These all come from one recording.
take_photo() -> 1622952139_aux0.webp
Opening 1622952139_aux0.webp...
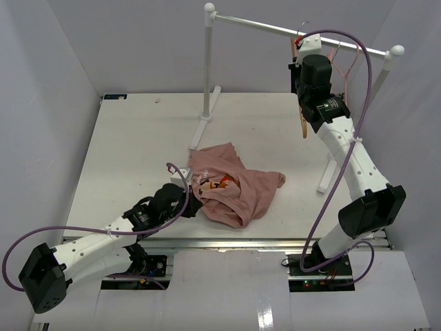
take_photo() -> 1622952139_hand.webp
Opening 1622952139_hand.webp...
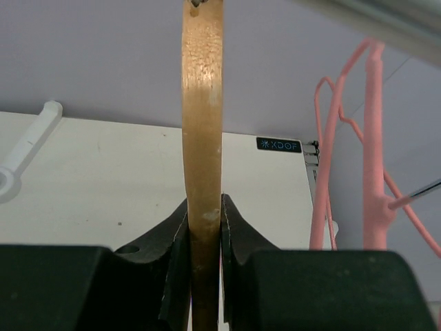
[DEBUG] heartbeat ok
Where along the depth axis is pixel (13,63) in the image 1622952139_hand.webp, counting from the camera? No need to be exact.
45 centimetres
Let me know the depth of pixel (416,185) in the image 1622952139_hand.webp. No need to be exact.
42 centimetres
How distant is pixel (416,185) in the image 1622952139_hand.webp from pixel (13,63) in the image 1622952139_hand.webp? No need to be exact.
69 centimetres
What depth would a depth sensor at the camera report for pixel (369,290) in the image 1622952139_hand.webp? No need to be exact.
3 centimetres
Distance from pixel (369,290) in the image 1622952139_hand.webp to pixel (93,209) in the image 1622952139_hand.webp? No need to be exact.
52 centimetres
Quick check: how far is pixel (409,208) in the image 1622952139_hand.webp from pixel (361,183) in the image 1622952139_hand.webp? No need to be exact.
12 centimetres
